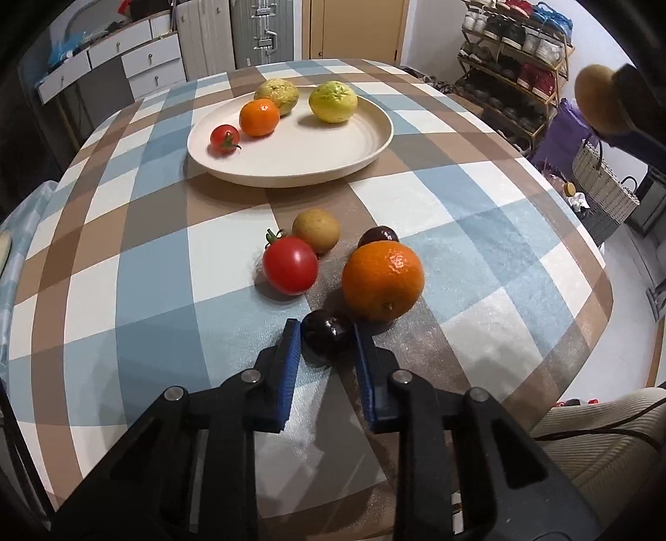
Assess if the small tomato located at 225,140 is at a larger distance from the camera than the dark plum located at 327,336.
Yes.
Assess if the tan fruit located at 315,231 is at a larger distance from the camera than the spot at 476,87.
No.
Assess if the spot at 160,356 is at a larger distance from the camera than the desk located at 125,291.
No.
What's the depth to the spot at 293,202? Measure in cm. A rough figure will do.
Around 20 centimeters.
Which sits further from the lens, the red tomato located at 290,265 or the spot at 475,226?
The spot at 475,226 is farther.
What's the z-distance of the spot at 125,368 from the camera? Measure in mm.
About 116 millimeters from the camera.
